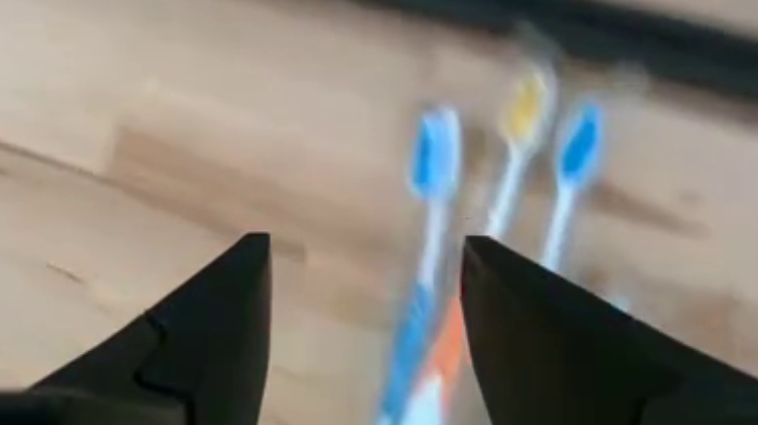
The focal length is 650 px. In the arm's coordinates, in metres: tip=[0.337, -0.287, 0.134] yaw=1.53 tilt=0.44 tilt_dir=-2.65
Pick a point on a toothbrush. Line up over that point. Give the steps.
Toothbrush: at (436, 156)
Going straight down, the gripper lands at: (420, 203)
Error right in the picture ≈ 0.006 m
Error up in the picture ≈ 0.018 m
Picture right, in the arm's axes = (cos(yaw), sin(yaw)) = (cos(1.53), sin(1.53)) = (0.041, 0.999)
Picture up, in the arm's axes = (-sin(yaw), cos(yaw)) = (-0.999, 0.041)
Move = error right × picture right + error up × picture up = 0.006 × (0.041, 0.999) + 0.018 × (-0.999, 0.041) = (-0.018, 0.007) m
New position = tip + move = (0.337, -0.287) + (-0.018, 0.007) = (0.319, -0.280) m
Distance to move = √((-0.018)² + 0.007²) = 0.019 m
Lined up before the move (within 0.02 m)? 0.019 < 0.02, so yes
